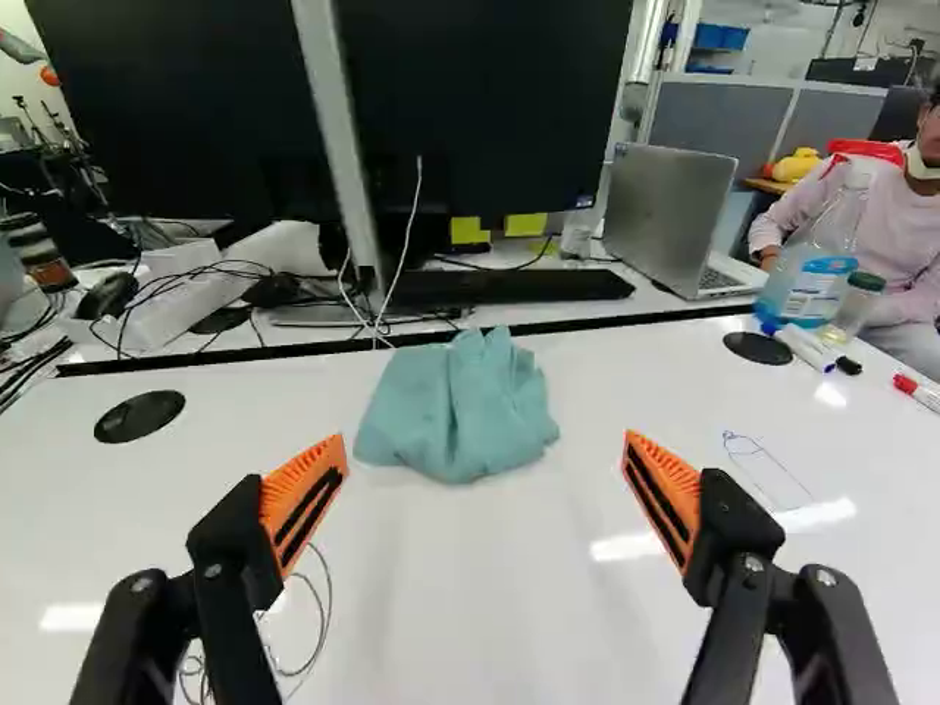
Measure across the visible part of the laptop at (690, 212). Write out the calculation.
True size: about 22.5 cm
Edge pixels: (678, 295), (699, 153)
Size in pixels = sqrt((699 - 678)^2 + (295 - 153)^2) = 144 px
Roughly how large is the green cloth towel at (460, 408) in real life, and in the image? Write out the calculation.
True size: about 21.7 cm
Edge pixels: (357, 437), (545, 385)
Size in pixels = sqrt((545 - 357)^2 + (437 - 385)^2) = 195 px
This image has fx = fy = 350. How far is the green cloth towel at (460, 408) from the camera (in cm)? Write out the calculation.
Distance from the camera = focal length * true size / size in pixels = 350 * 21.7 / 195 = 38.9 cm
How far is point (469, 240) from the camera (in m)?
0.66
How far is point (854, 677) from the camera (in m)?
0.07
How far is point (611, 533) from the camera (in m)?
0.29
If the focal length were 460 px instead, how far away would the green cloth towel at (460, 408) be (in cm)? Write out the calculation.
Distance from the camera = focal length * true size / size in pixels = 460 * 21.7 / 195 = 51.2 cm
